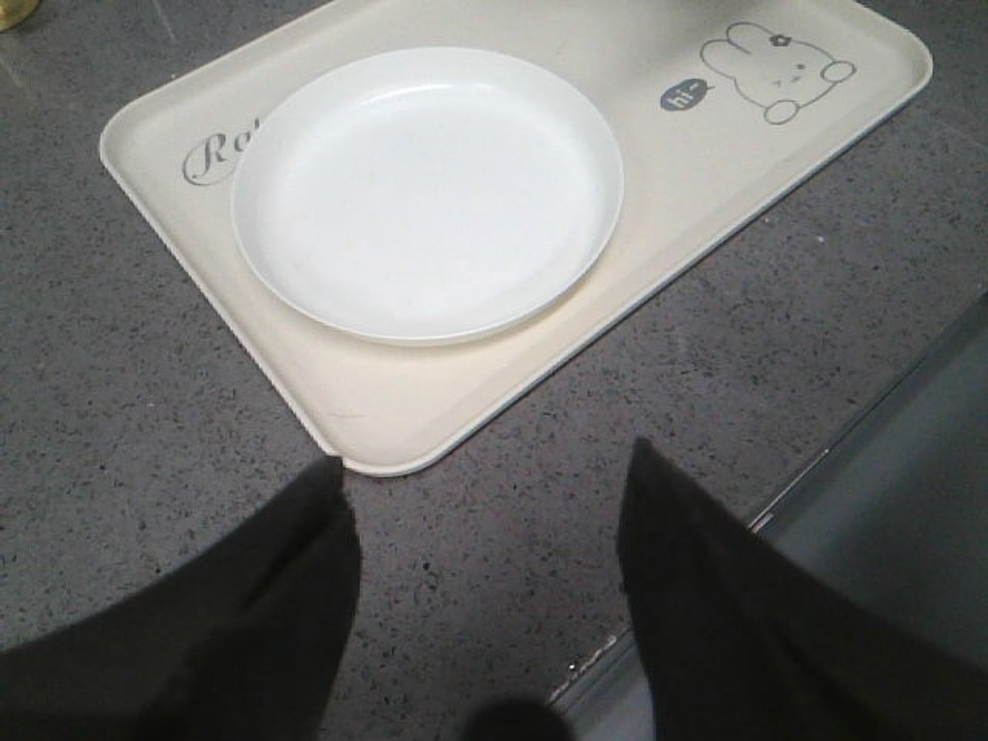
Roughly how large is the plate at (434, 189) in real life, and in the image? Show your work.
Physical span ~ 18.2 cm
Edge pixels: (233, 196), (621, 196)
Span in the image = 621 - 233 = 388 px
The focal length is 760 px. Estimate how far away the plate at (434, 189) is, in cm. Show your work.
Depth = focal length * physical span / span in the image = 760 * 18.2 / 388 = 35.6 cm
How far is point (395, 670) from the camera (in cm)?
26.1
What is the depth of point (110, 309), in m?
0.348
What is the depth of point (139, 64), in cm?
44.1
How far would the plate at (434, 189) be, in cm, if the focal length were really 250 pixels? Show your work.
Depth = focal length * physical span / span in the image = 250 * 18.2 / 388 = 11.7 cm
